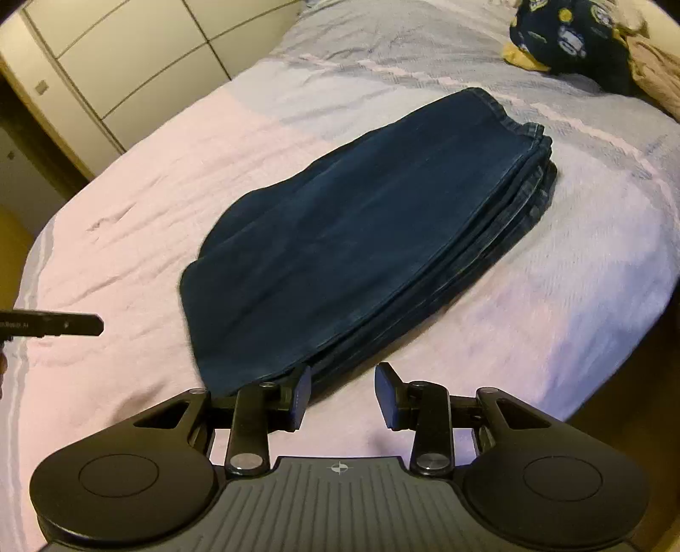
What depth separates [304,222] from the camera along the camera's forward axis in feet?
1.022

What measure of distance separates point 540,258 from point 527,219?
4.2cm

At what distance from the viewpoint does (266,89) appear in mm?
746

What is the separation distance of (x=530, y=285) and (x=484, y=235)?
0.060 meters

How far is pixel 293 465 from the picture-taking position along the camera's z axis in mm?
57

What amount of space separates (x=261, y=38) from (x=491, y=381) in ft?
7.453

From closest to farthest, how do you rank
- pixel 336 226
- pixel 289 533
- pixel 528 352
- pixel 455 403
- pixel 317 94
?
pixel 289 533 → pixel 455 403 → pixel 528 352 → pixel 336 226 → pixel 317 94

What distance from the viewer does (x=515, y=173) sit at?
0.250m

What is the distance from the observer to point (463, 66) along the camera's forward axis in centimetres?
47.9

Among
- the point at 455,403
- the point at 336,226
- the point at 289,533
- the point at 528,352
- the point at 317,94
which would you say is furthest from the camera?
the point at 317,94

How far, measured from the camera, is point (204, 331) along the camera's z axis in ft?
0.990

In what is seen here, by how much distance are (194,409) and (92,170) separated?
94.30 inches

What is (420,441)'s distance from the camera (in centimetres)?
6.4

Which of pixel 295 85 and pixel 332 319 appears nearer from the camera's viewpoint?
pixel 332 319

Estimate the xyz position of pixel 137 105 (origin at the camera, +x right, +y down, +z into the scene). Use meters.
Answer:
(-1.274, -1.197, 1.502)

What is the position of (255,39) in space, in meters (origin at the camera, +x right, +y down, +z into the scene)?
(-0.515, -1.645, 1.549)

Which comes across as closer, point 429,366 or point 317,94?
point 429,366

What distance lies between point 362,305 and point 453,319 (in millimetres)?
76

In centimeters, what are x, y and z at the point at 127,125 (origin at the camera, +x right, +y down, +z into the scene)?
(-136.4, -108.6, 154.7)

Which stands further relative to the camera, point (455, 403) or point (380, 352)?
point (380, 352)

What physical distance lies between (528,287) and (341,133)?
0.396 meters

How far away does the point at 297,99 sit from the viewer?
2.043 ft

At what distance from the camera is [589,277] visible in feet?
0.690
